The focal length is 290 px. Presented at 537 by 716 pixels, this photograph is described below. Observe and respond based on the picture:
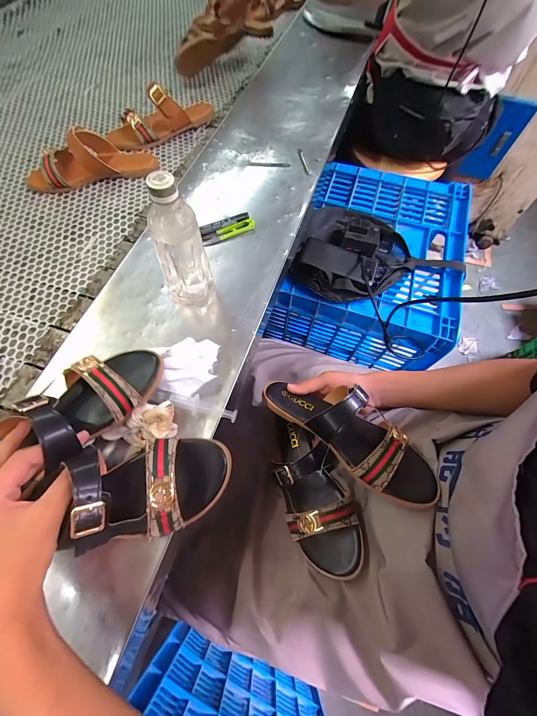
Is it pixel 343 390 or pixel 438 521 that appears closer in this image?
pixel 438 521

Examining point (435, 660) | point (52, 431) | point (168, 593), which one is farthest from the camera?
point (168, 593)

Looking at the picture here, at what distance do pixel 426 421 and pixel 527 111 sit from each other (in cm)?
130.5

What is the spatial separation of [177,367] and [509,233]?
71.35 inches

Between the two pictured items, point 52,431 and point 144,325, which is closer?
point 52,431

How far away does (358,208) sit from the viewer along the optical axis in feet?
2.211

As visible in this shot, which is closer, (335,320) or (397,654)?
(397,654)

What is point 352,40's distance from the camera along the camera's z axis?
0.772m

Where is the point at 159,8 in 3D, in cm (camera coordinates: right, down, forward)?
(-34.9, -112.4, 93.2)

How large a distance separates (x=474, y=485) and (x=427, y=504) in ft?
0.199

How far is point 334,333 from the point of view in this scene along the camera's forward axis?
66.9 centimetres

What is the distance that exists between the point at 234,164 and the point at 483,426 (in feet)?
2.049

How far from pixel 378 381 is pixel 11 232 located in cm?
69.3

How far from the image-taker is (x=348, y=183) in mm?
734

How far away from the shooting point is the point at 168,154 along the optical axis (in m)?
0.641

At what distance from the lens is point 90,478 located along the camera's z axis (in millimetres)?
277

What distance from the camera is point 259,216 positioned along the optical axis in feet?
1.691

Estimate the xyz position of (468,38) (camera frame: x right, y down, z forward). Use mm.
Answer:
(391, -626, 568)

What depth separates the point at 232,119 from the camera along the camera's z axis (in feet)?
2.059

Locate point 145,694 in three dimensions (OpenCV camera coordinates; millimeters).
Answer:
(-217, 593, 511)

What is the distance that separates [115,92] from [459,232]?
914 millimetres

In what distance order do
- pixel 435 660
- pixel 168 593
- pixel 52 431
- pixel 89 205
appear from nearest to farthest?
pixel 52 431, pixel 435 660, pixel 168 593, pixel 89 205

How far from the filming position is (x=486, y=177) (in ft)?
4.039
